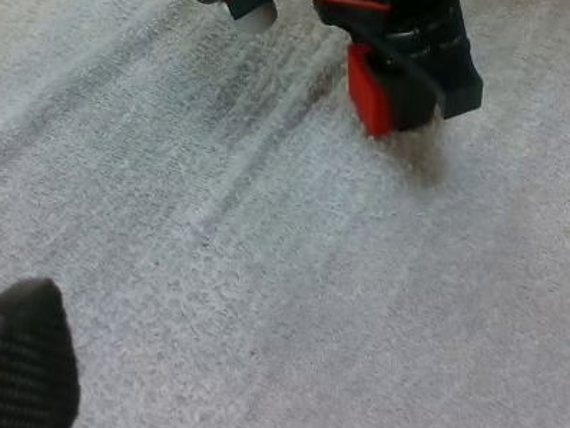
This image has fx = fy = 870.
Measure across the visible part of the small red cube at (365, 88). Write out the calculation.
Physical span ~ 5.7 cm
Opposite edges: (349, 44), (383, 134)
Apparent span = sqrt((383 - 349)**2 + (134 - 44)**2) = 96 px
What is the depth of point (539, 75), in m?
0.539
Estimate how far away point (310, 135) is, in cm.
51.6
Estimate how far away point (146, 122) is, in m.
0.527
